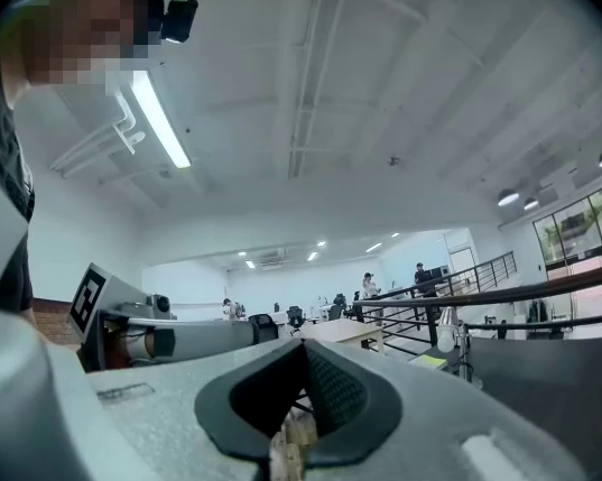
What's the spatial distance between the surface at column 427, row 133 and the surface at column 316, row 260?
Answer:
4.24 metres.
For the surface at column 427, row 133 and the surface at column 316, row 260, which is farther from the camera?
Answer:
The surface at column 316, row 260.
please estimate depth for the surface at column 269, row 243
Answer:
2.69 metres.
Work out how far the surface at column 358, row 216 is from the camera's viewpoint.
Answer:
3.01 metres.
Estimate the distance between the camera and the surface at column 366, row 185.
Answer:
3.18 metres.
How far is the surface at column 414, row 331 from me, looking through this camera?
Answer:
2.58 metres.
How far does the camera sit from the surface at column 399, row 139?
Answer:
2.62 metres.
